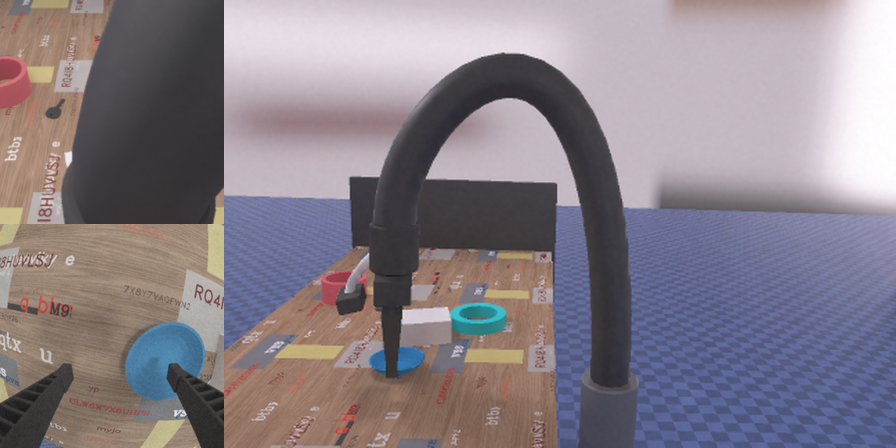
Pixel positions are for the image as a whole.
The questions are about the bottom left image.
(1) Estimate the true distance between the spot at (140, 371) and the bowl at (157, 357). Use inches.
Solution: 0.9
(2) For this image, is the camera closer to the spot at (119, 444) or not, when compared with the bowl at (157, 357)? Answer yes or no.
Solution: no
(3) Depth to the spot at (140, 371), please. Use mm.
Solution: 135
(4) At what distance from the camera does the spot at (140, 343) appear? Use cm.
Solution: 12.0
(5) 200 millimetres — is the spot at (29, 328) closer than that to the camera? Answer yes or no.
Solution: yes
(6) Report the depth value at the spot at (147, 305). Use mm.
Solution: 125
